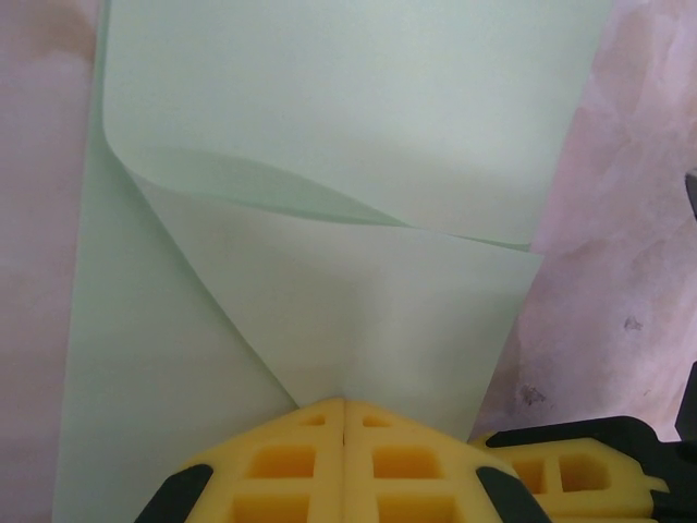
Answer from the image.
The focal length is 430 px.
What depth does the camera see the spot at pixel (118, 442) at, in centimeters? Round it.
I'd say 7 centimeters.
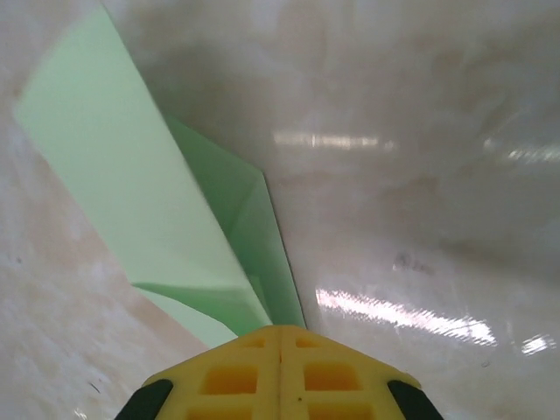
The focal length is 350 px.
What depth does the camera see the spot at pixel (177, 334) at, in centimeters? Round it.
I'd say 18 centimeters.
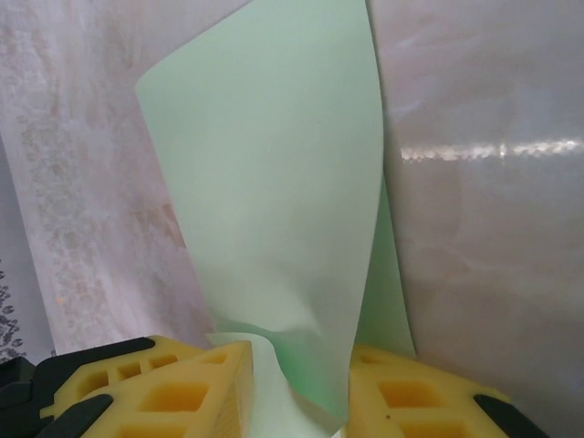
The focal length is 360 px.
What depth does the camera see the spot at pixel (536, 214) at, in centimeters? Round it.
I'd say 6 centimeters.
